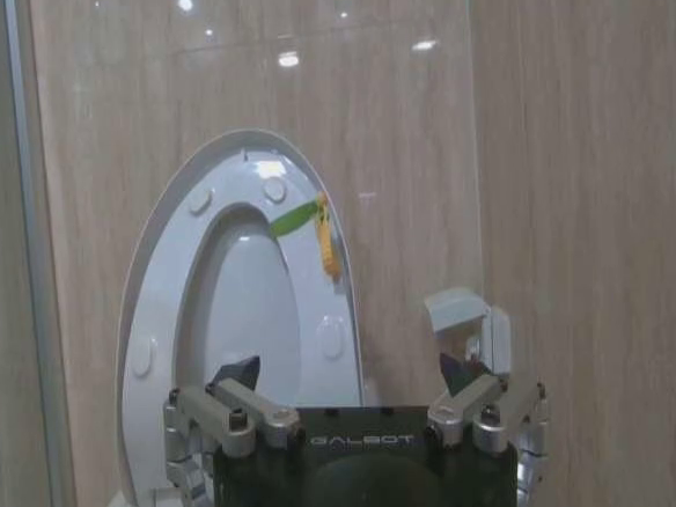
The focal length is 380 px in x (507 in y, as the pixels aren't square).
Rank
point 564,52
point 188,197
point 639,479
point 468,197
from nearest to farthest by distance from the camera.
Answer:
1. point 639,479
2. point 564,52
3. point 188,197
4. point 468,197

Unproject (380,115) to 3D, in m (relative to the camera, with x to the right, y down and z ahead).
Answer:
(0.100, -0.248, 0.892)

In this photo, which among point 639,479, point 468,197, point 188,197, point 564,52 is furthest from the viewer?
point 468,197

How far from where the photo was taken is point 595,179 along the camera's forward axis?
1.466ft

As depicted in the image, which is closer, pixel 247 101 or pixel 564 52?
pixel 564 52

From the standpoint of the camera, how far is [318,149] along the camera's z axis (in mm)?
905

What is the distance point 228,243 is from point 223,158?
125mm

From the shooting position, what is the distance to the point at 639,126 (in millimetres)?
375

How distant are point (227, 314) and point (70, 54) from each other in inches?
28.79

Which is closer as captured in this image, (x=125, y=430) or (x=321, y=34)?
(x=125, y=430)

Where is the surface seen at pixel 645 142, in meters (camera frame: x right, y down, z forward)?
(0.306, -0.083, 0.369)

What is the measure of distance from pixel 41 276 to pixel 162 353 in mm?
593

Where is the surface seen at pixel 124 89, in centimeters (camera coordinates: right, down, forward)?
(-53.5, -30.8, 92.4)

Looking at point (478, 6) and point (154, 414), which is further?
point (478, 6)

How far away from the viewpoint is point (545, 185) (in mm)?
563

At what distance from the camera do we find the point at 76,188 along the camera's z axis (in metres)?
0.94

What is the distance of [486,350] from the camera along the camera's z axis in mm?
734

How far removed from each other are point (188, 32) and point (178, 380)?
645mm

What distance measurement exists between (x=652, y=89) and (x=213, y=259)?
605mm

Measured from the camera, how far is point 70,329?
3.047 ft

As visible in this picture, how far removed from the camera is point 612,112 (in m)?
0.41

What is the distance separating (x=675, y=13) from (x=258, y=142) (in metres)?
0.56

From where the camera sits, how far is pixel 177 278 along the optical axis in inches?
24.25
